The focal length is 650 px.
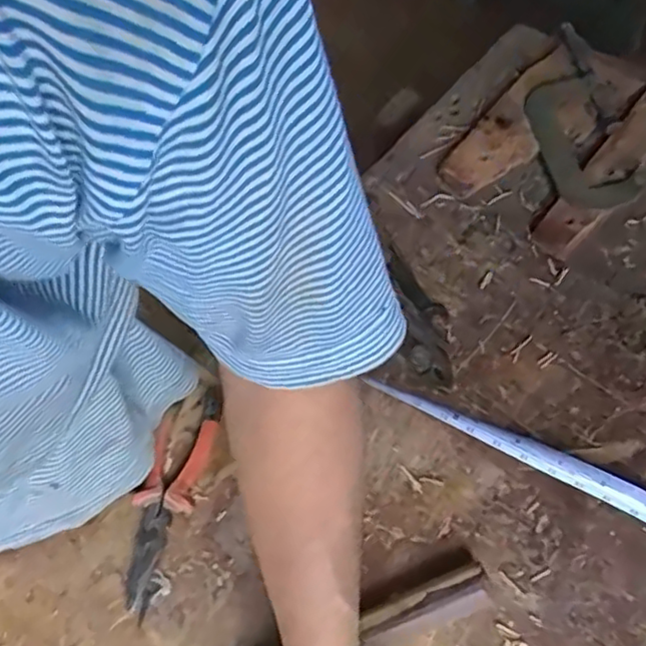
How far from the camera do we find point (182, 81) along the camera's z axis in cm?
20.8

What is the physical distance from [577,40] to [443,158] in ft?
0.805

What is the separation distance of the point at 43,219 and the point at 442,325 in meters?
0.436

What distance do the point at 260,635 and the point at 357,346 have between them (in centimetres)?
27.4

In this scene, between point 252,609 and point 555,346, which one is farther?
point 555,346

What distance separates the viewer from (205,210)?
24.8 centimetres

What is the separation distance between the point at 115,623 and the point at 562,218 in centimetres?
54.9

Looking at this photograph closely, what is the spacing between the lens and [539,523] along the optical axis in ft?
1.679

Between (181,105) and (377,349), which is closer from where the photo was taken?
(181,105)

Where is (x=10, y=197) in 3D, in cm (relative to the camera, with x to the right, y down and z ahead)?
(-9.4, -3.8, 21.6)

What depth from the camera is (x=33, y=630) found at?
1.734ft

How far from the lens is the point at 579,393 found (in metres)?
0.563

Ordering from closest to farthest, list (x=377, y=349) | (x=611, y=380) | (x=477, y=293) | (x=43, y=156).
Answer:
(x=43, y=156)
(x=377, y=349)
(x=611, y=380)
(x=477, y=293)

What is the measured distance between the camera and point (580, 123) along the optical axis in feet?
2.310

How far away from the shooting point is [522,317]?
23.98 inches

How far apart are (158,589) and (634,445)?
0.418 m

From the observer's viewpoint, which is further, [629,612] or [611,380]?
[611,380]

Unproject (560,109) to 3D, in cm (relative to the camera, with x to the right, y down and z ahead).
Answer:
(26.5, -23.7, 70.6)

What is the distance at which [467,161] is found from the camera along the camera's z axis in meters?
0.682

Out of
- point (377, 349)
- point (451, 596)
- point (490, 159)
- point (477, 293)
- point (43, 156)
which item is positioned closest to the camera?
point (43, 156)

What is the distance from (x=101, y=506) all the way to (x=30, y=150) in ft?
1.333

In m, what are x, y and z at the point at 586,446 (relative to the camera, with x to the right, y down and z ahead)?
(0.233, 0.109, 0.540)

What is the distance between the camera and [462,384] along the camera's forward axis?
1.913 ft
